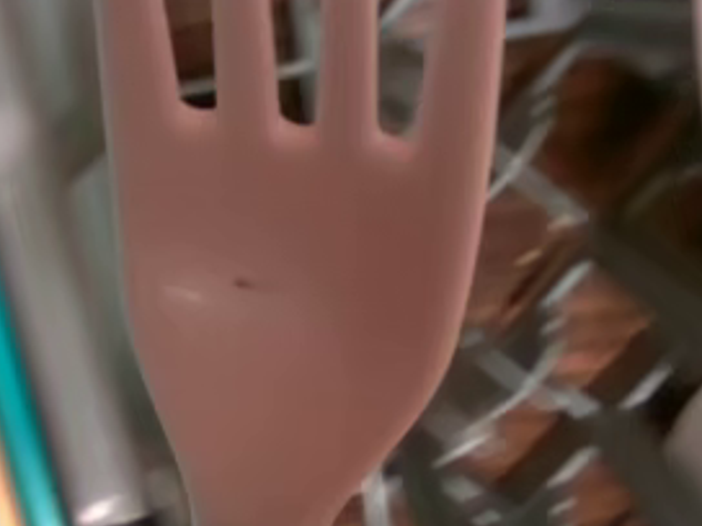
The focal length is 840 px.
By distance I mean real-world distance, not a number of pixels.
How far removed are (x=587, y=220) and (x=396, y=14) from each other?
71 millimetres

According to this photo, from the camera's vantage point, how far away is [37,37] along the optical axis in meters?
0.19

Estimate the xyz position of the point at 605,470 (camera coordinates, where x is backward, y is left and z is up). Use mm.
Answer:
(-221, -64, -53)

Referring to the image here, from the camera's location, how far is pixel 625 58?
0.20 m

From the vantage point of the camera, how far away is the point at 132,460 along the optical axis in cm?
12.3

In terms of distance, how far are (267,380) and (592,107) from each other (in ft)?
0.49

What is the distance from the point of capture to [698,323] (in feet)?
0.60

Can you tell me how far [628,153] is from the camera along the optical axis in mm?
211

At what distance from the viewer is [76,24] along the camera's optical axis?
0.627 feet

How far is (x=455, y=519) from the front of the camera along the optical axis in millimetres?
219

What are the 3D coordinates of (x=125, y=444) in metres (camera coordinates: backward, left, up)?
(-0.122, 0.034, -0.027)

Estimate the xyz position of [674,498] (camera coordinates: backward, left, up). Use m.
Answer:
(-0.195, -0.072, -0.053)

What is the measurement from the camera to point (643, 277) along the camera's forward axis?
0.655 ft

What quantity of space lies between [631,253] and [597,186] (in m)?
0.02

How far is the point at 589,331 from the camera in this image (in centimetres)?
22.1
